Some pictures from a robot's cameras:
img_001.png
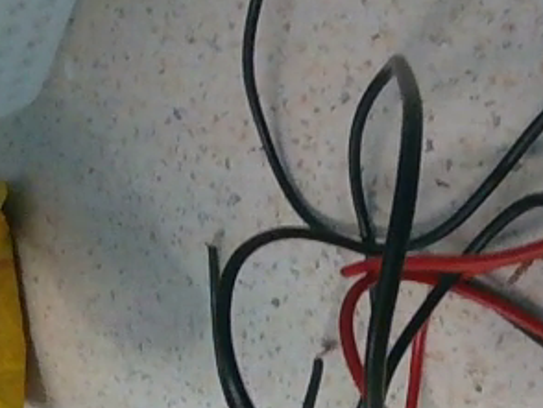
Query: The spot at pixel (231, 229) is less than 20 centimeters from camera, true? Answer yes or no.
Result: No.
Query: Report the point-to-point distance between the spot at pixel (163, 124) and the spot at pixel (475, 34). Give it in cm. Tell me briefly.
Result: Just about 13 centimeters.
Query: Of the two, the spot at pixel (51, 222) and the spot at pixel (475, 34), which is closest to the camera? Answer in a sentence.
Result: The spot at pixel (475, 34) is in front.
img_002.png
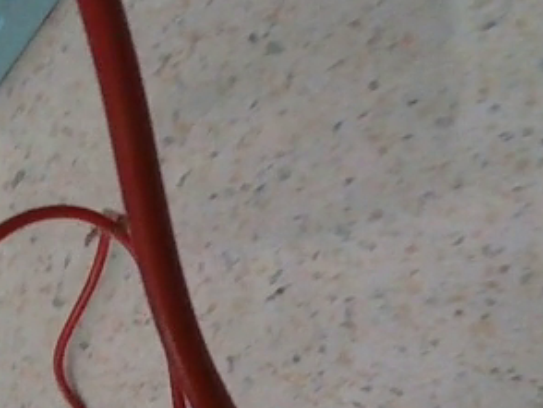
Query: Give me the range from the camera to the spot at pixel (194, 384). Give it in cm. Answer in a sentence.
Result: I'd say 6 centimeters.
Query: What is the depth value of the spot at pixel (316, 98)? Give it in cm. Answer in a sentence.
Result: Its depth is about 21 centimeters.
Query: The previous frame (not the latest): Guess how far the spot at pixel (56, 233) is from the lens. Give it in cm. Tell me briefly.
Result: 34 centimeters from the camera.
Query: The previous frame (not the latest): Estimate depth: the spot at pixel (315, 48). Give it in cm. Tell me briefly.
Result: 21 centimeters from the camera.
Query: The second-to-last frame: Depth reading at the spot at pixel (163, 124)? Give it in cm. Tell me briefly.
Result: Depth: 26 centimeters.
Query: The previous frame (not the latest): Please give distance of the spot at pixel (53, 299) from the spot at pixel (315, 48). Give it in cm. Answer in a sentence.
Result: I get 21 centimeters.
